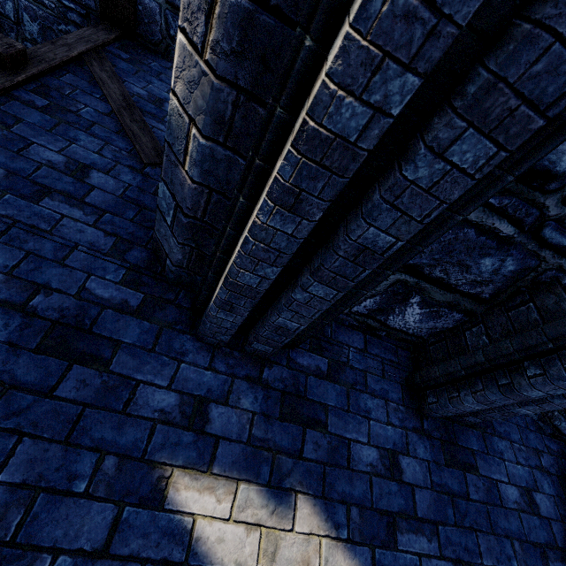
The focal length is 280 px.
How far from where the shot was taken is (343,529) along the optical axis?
5.71 ft

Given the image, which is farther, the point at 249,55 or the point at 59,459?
the point at 59,459

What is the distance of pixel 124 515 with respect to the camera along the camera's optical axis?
1372 millimetres

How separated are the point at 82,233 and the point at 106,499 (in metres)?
1.65

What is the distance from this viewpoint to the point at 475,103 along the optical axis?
72 cm

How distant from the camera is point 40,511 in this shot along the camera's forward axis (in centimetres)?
127

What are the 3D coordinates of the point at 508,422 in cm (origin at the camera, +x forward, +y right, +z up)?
(288, 229, -142)

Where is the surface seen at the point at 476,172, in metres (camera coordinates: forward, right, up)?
(0.84, 0.57, 0.33)

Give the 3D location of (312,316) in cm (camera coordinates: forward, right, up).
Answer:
(156, 16, -18)

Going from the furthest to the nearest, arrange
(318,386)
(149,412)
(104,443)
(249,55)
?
1. (318,386)
2. (149,412)
3. (104,443)
4. (249,55)

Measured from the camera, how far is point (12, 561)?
3.82 ft

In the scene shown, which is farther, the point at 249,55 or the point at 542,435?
the point at 542,435

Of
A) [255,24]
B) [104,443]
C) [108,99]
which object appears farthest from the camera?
[108,99]

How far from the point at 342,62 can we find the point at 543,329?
78.2 inches

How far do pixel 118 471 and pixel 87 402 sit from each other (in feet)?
1.30

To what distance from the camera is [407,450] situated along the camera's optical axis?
2219 mm

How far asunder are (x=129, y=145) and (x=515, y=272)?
11.0 ft

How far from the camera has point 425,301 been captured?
2.27 metres

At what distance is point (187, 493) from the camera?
152 centimetres

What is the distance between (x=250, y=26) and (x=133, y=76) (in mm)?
3275

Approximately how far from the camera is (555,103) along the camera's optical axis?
0.68 m

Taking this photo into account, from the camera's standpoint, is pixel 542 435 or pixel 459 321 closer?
pixel 459 321

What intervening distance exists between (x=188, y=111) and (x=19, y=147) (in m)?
1.89
